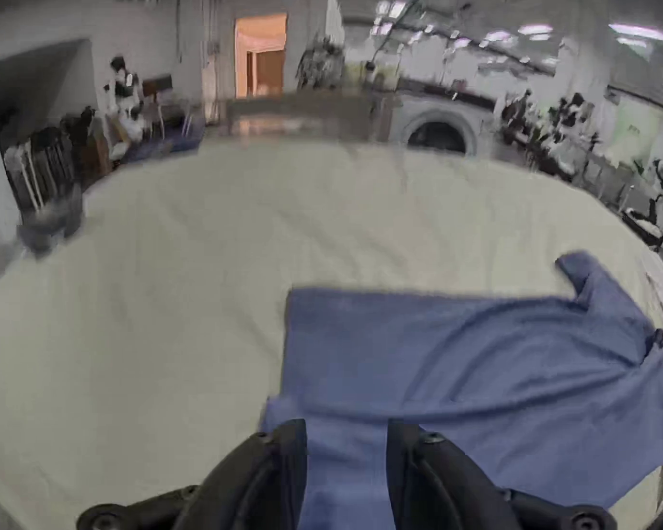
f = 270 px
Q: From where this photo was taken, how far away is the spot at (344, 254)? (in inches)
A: I'd estimate 15.0 in.
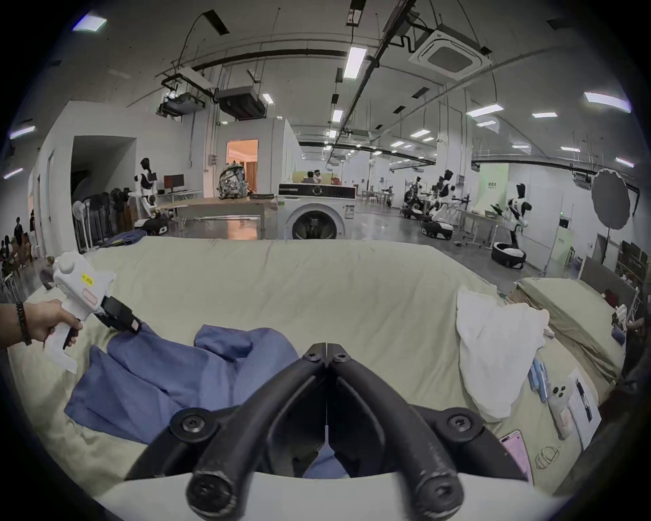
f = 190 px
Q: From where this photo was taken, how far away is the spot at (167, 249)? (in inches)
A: I'd estimate 27.8 in.
